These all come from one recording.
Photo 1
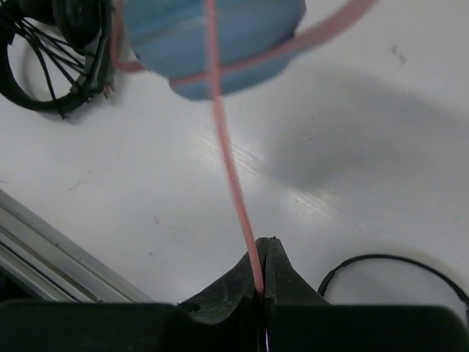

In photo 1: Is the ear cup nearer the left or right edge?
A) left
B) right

A

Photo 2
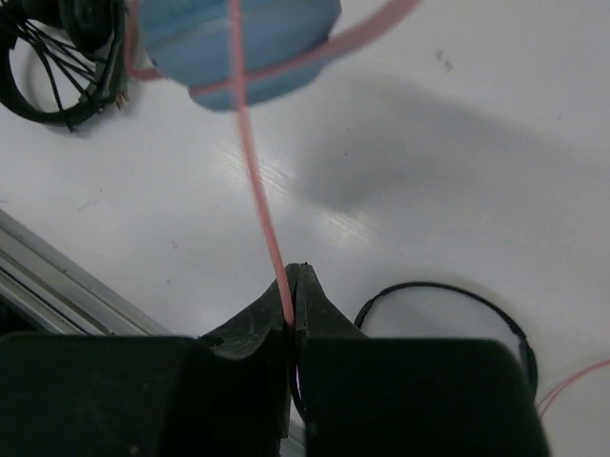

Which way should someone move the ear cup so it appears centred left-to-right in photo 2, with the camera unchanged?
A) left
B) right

B

